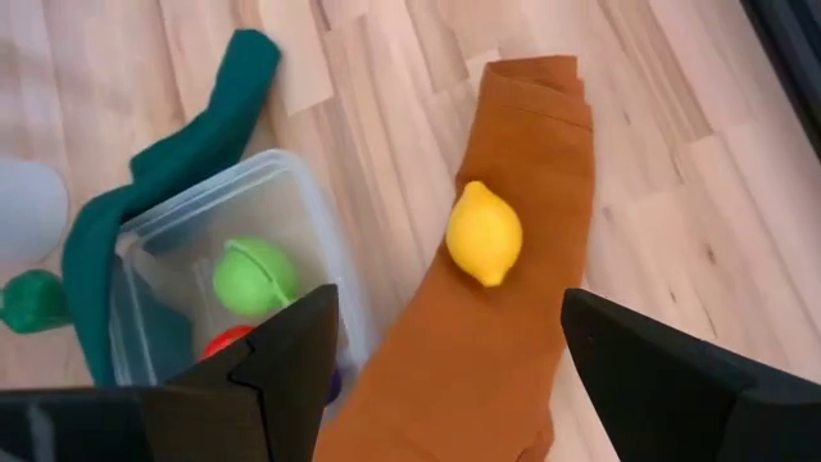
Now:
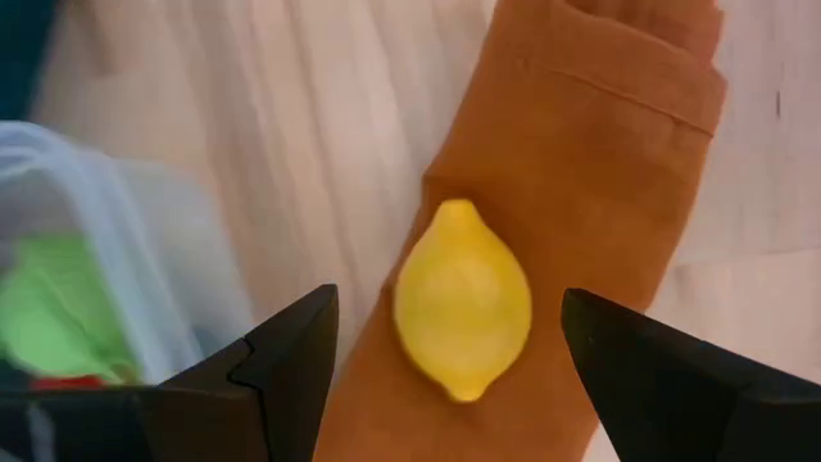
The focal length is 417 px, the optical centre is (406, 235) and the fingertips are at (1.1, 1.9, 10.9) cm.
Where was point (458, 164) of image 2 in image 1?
[473, 162]
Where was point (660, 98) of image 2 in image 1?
[563, 115]
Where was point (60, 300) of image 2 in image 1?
[256, 261]
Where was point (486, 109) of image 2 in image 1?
[483, 129]
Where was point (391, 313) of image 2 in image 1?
[446, 244]
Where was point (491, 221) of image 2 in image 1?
[494, 190]
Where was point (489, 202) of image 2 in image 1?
[491, 180]
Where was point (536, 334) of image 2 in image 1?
[527, 250]
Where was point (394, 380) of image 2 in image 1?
[449, 282]
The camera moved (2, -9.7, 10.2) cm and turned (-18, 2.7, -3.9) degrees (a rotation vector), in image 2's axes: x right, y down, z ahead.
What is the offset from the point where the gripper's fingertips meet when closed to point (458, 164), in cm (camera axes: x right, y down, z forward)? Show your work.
Match in image 1: (473, 162)
Lens distortion: small
With the camera's turn undone = (473, 162) rotated by (18, -2.7, 3.9) degrees = (469, 20)
Shift in y = 20 - 164 = -144 px
Pixels from centre = 20 - 235 = -215 px
Depth = (focal length * move down - pixels from centre * move ahead) / shift = (417 * (-9.7) - (-215) * 10.2) / (-144) = (-4044.9 - (-2193)) / (-144) = -1851.9 / (-144) = 12.9 cm
Right of the camera = (x - centre x) * depth / focal length = (458 - 406) * 12.9 / 417 = 1.6 cm
Down from the camera = (y - centre y) * depth / focal length = (164 - 235) * 12.9 / 417 = -2.2 cm
From the fingertips = (right, down, depth) - fingertips = (1.6, -2.2, 12.9) - (1.1, 1.9, 10.9) = (0.5, -4.1, 2.0) cm
Between the fingers? no
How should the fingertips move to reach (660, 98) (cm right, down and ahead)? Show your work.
Match in image 1: (563, 115)
Lens distortion: small
With the camera's turn undone = (563, 115) rotated by (18, -2.7, 3.9) degrees = (576, -30)
Shift in y = -30 - 98 = -128 px
Pixels from centre = -30 - 235 = -265 px
Depth = (focal length * move down - pixels from centre * move ahead) / shift = (417 * (-9.7) - (-265) * 10.2) / (-128) = (-4044.9 - (-2703)) / (-128) = -1341.9 / (-128) = 10.5 cm
Right of the camera = (x - centre x) * depth / focal length = (660 - 406) * 10.5 / 417 = 6.4 cm
Down from the camera = (y - centre y) * depth / focal length = (98 - 235) * 10.5 / 417 = -3.4 cm
From the fingertips = (right, down, depth) - fingertips = (6.4, -3.4, 10.5) - (1.1, 1.9, 10.9) = (5.3, -5.3, -0.4) cm
Between the fingers? no
